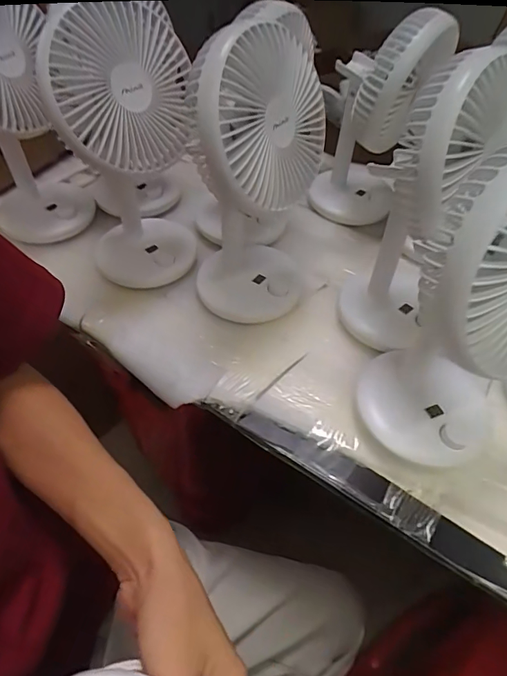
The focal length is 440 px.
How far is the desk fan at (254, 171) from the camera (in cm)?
40.5
